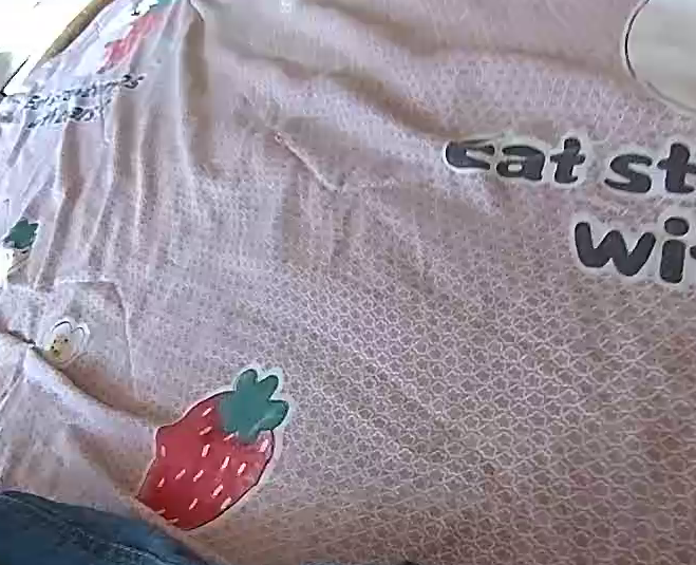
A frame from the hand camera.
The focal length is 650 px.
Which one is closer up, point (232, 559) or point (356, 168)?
point (232, 559)
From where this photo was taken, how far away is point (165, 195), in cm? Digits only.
34.3
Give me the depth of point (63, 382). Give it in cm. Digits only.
30.4
